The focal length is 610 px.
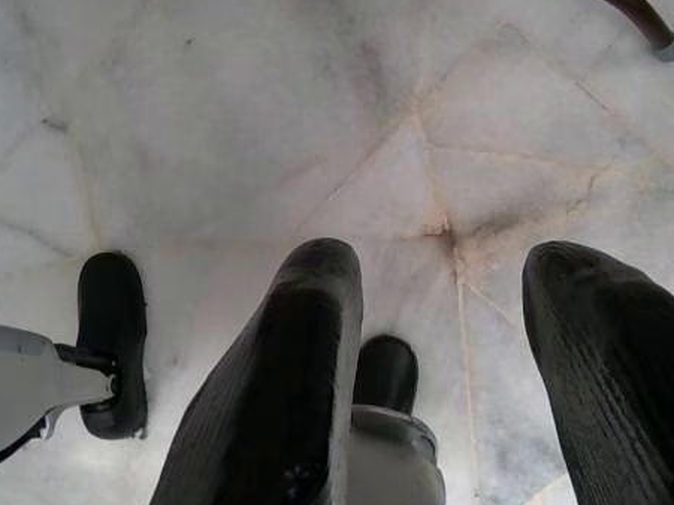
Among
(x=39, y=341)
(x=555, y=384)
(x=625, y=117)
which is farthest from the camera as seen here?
(x=625, y=117)

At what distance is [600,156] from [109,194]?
541 millimetres

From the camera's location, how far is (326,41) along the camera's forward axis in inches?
25.98

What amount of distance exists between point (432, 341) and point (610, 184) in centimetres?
25.1

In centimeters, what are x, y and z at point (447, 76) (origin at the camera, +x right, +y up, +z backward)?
(12.2, 19.3, -64.3)

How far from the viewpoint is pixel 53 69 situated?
694 millimetres

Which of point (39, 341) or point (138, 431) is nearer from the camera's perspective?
point (39, 341)

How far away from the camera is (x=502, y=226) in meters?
0.63

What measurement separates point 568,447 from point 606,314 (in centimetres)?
2.1

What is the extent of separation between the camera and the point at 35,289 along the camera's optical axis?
27.03 inches

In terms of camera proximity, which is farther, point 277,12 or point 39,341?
point 277,12

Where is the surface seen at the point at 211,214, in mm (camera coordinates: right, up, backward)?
(-139, 43, -666)

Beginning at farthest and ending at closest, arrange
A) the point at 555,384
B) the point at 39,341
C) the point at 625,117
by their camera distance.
the point at 625,117 > the point at 39,341 > the point at 555,384

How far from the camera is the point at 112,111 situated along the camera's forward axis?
68.3 centimetres

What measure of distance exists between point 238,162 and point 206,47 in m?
0.14

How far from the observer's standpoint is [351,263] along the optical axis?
0.329ft

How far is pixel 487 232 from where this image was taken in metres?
0.63

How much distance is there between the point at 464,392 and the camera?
625 millimetres

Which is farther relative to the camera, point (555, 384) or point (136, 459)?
point (136, 459)

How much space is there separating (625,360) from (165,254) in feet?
2.12

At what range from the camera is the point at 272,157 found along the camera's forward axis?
0.66 meters

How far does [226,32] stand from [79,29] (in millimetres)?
177

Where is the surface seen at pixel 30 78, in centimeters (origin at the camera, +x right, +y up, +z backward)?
(-36.0, 20.5, -69.7)
